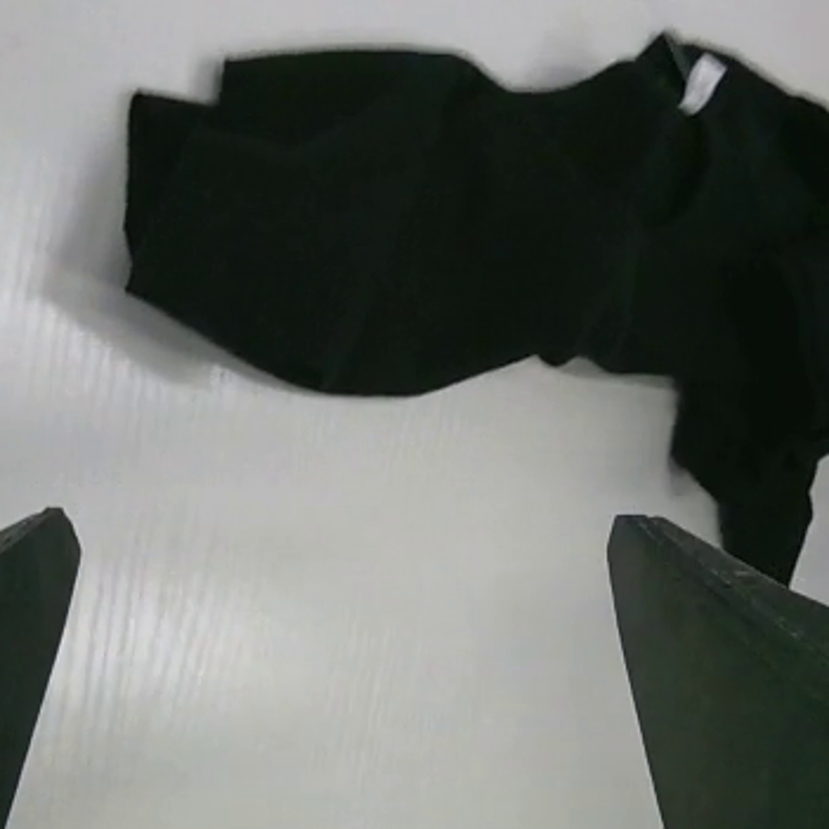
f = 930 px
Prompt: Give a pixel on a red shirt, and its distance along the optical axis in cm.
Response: Not found

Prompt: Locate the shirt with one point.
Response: column 523, row 235

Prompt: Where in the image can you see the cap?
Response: Not in the image

